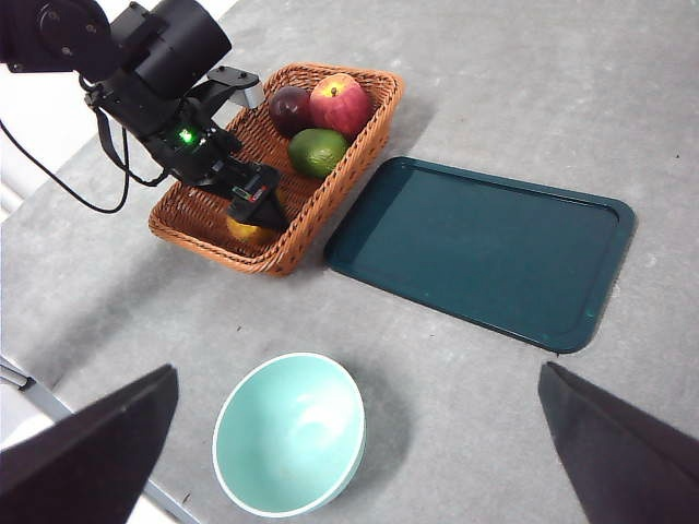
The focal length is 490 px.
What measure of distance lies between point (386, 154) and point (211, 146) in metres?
0.220

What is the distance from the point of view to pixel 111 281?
59.2 centimetres

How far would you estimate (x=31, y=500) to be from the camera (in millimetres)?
75

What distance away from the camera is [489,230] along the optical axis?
477mm

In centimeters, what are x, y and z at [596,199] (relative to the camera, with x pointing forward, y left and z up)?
(45.9, -22.1, 5.7)

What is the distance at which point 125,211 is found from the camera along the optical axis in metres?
0.664

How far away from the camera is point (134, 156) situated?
2.405 ft

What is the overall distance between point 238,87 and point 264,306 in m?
0.212

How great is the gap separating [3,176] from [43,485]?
1.544m

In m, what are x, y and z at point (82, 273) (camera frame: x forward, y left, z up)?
(0.615, 0.342, -0.016)

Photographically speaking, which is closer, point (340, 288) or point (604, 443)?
point (604, 443)

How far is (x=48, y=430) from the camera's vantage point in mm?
90

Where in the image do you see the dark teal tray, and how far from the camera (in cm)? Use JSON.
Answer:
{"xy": [481, 248], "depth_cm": 46.9}

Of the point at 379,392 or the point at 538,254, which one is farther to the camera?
the point at 538,254

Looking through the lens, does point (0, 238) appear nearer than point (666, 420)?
No

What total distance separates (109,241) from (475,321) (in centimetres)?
47.6

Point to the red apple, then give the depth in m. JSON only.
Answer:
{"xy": [340, 100], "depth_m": 0.543}

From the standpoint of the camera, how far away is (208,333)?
0.507m

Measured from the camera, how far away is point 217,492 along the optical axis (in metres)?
0.410

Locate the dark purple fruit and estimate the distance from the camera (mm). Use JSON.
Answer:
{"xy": [288, 108], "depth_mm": 580}
